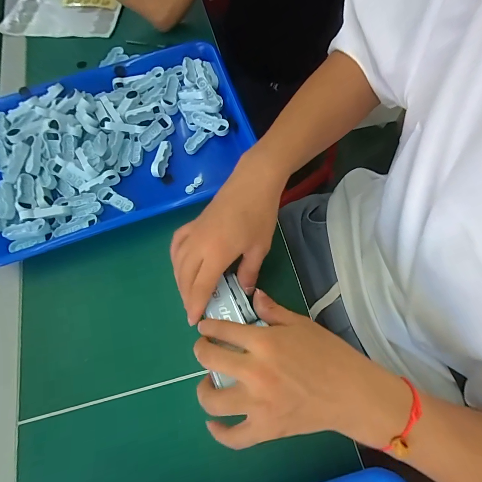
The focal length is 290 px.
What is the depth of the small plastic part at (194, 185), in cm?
34.9
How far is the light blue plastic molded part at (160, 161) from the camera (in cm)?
35.6
